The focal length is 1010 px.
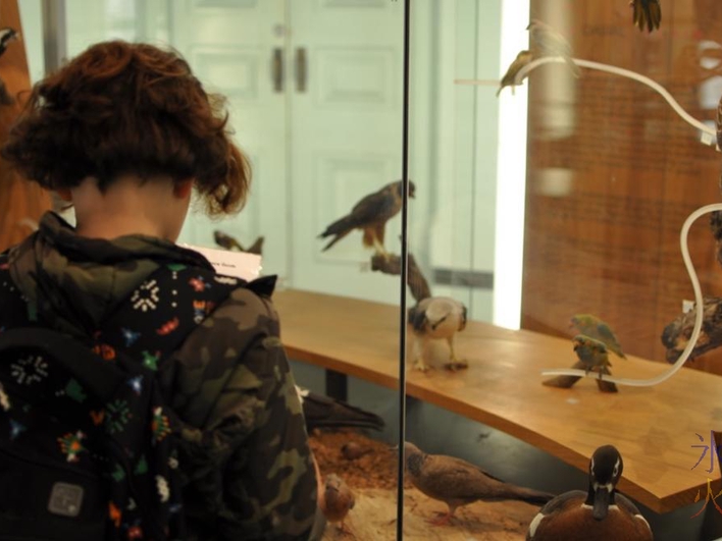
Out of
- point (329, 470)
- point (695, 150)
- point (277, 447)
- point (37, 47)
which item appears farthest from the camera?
point (37, 47)

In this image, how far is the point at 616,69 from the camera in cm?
154

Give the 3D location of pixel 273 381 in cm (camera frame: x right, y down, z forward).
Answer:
(-8, 10, 91)

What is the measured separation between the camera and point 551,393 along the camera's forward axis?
5.25 feet

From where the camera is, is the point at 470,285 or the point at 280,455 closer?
the point at 280,455

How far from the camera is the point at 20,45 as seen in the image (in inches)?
82.2

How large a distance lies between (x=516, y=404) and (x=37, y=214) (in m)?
1.13

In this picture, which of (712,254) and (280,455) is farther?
(712,254)

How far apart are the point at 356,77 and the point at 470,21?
0.41 meters

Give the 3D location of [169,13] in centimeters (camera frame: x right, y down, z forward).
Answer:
(-40, -54, 214)

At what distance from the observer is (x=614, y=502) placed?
1414 millimetres

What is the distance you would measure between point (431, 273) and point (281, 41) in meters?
0.67

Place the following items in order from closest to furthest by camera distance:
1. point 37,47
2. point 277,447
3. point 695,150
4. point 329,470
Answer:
point 277,447, point 695,150, point 329,470, point 37,47

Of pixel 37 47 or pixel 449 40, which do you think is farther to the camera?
pixel 37 47

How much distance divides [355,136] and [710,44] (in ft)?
2.66

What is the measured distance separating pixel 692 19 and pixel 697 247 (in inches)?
13.1

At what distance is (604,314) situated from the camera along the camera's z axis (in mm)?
1605

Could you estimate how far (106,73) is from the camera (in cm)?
90

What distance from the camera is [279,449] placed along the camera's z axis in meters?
0.92

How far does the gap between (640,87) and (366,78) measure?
681mm

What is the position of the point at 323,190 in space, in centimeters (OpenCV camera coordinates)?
(-8, -17, 216)

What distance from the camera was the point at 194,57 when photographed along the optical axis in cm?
216

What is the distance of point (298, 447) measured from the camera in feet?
3.07
